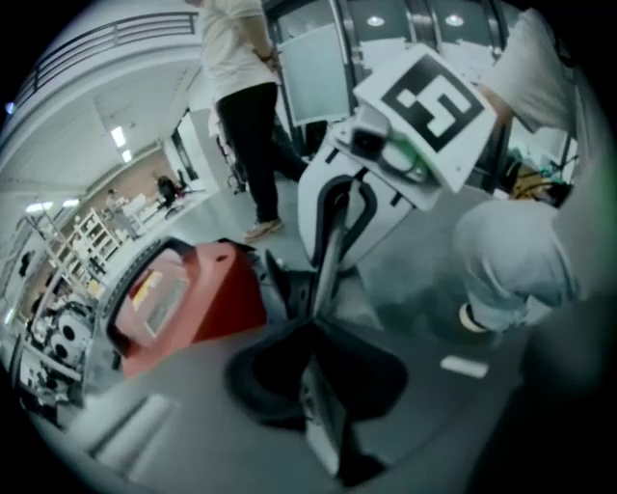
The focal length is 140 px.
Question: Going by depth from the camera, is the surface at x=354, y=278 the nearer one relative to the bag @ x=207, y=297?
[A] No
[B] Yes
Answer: [A] No

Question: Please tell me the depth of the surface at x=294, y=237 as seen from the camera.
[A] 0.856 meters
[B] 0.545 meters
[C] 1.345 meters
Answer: [A] 0.856 meters

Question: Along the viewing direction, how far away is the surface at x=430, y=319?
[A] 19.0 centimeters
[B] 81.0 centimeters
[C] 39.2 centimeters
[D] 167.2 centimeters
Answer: [C] 39.2 centimeters

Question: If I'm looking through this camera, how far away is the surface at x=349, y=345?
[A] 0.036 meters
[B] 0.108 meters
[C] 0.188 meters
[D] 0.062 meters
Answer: [D] 0.062 meters

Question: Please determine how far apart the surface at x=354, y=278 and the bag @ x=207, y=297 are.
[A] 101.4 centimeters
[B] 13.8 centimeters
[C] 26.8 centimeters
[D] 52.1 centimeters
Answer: [B] 13.8 centimeters

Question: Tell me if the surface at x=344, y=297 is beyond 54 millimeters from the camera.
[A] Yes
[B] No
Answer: [A] Yes

